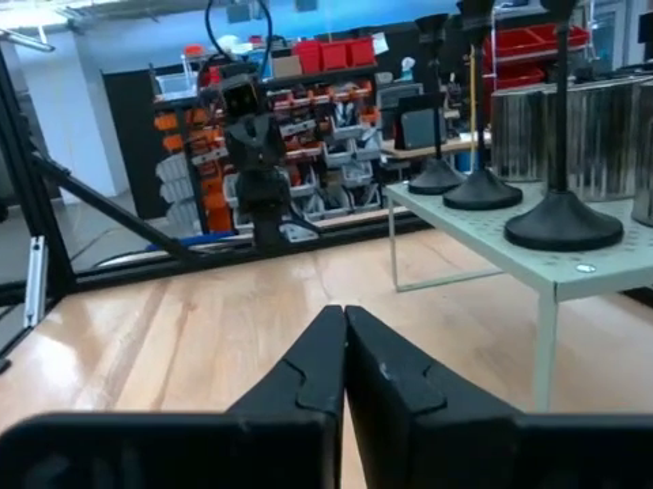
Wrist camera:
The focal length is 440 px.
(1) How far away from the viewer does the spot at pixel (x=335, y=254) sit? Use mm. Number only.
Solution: 735
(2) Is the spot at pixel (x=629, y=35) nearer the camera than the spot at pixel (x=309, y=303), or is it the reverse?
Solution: spot at pixel (x=309, y=303)
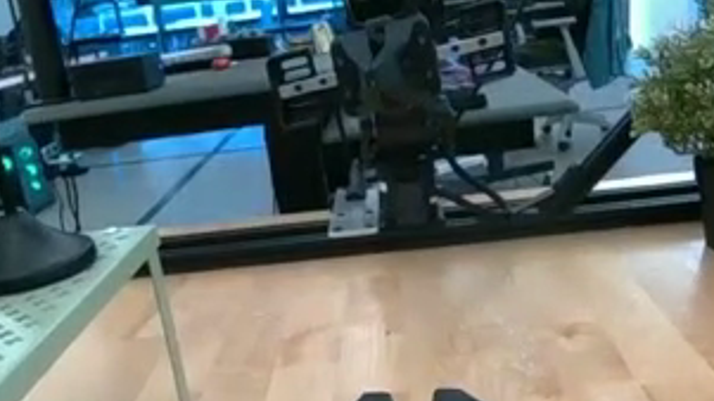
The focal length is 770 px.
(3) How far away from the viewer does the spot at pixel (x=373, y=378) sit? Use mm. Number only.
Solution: 514
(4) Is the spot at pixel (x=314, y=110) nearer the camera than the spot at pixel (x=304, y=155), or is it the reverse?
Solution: spot at pixel (x=314, y=110)
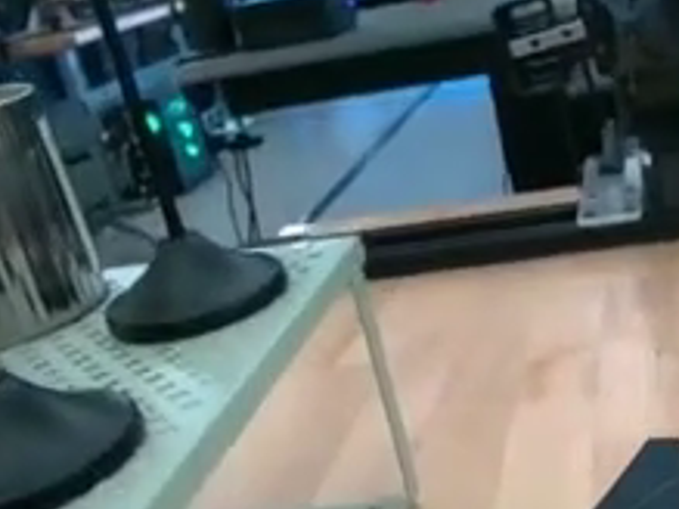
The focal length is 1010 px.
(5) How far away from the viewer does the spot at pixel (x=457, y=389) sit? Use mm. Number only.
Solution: 601
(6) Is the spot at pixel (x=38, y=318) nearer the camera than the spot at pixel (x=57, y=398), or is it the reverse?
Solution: spot at pixel (x=57, y=398)
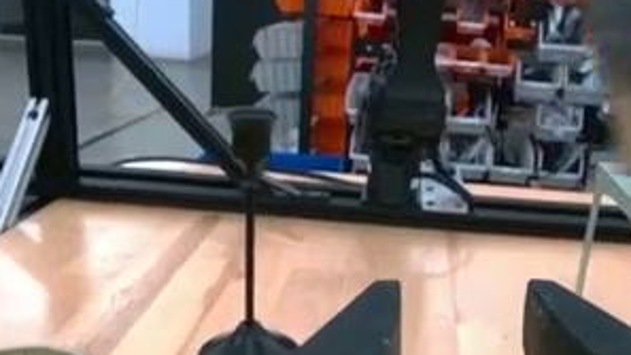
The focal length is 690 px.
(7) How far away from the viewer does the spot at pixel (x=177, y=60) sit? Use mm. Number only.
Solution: 4815
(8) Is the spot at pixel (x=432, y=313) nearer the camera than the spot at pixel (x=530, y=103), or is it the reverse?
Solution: spot at pixel (x=432, y=313)
